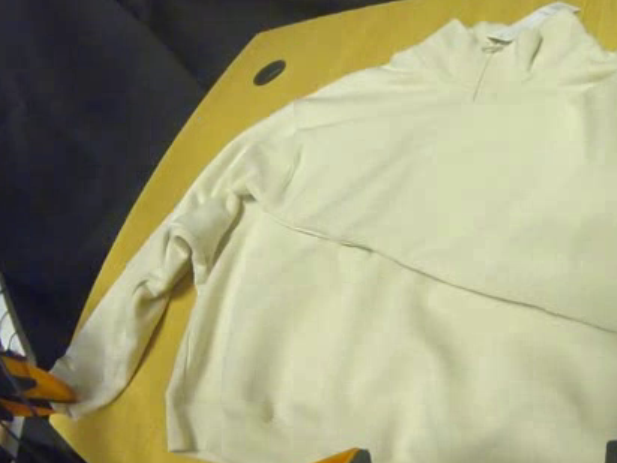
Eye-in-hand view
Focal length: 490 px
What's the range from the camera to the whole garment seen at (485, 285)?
About 0.279 m.
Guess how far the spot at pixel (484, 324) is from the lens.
0.269 m or so.
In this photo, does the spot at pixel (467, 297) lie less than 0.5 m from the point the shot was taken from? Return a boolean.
True
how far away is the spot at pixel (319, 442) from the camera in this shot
It's about 0.293 m away.
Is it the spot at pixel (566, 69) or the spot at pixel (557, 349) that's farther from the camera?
The spot at pixel (566, 69) sits farther back.
